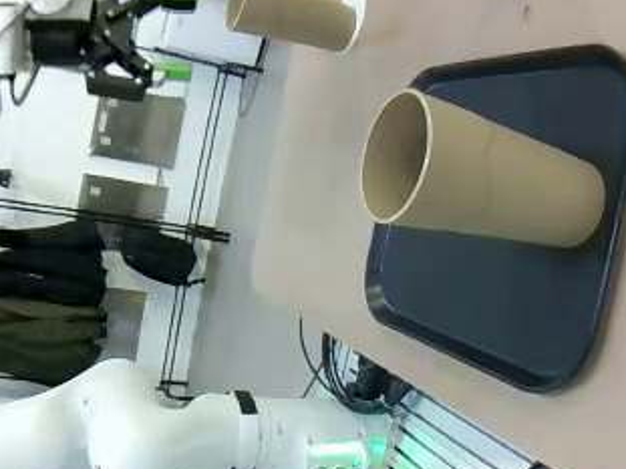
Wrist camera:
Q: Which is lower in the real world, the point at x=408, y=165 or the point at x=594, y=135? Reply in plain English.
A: The point at x=594, y=135 is lower.
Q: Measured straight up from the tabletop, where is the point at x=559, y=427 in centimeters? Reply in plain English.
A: It's 0.0 cm up.
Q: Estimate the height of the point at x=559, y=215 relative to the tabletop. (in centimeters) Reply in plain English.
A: Its height is 4.4 cm.
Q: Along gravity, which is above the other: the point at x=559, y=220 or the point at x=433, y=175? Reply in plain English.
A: The point at x=433, y=175 is higher.
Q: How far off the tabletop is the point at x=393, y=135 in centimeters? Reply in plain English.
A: It's 14.8 cm up.
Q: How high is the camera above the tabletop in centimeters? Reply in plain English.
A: It's 38.0 cm up.
